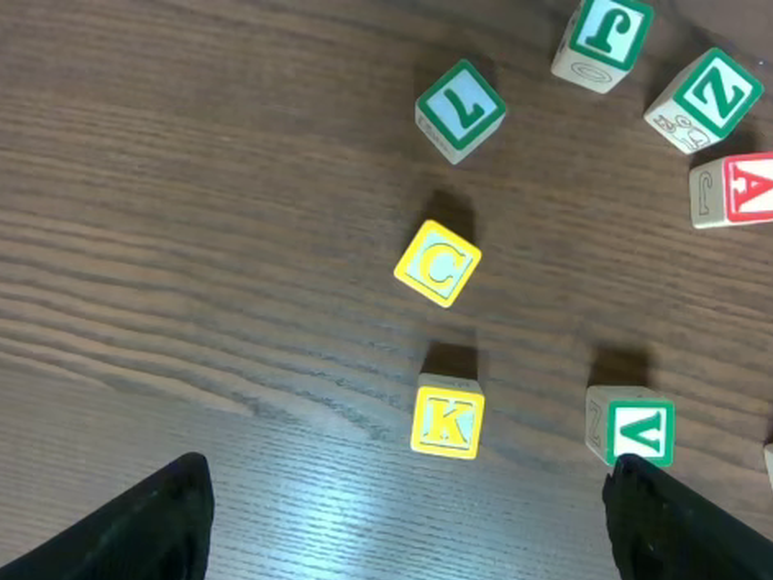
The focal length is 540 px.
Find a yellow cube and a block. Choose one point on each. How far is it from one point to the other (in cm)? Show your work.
Yellow cube: at (442, 257), depth ≈ 23.5 cm
Block: at (698, 112), depth ≈ 23.1 cm
Difference across the image ≈ 12.8 cm
Depth difference = 23.5 - 23.1 = 0.4 cm
Straight-line distance = √(difference across the image² + depth difference²) = √(12.8² + 0.4²) = 12.8 cm
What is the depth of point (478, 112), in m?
0.233
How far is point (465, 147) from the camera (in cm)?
23.4
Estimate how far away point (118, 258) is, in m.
0.270
